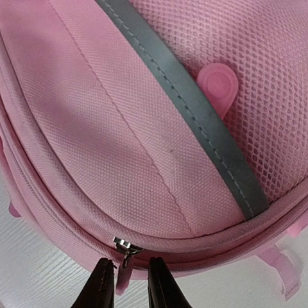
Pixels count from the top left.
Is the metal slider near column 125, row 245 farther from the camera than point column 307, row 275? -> nope
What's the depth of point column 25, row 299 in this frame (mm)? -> Roughly 206 mm.
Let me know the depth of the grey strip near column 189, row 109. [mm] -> The depth is 72 mm.
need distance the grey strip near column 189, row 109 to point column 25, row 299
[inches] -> I get 11.7 in.
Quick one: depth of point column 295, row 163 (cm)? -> The camera is 7.2 cm from point column 295, row 163.
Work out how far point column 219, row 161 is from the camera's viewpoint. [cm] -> Maybe 6.8 cm.
